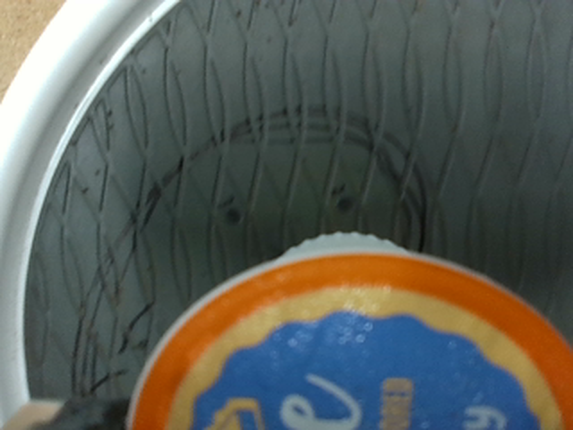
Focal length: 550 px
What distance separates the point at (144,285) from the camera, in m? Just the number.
0.152
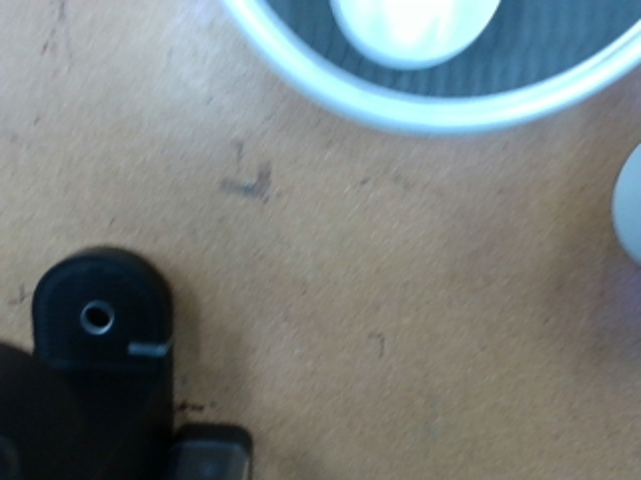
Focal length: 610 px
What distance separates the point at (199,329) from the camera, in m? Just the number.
0.582
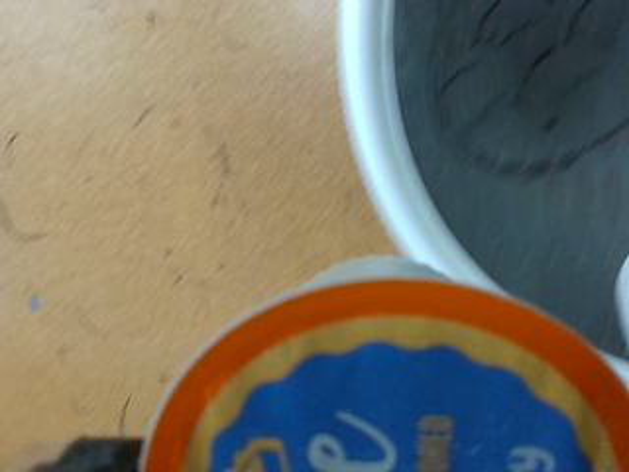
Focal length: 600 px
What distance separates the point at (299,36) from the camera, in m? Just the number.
0.391
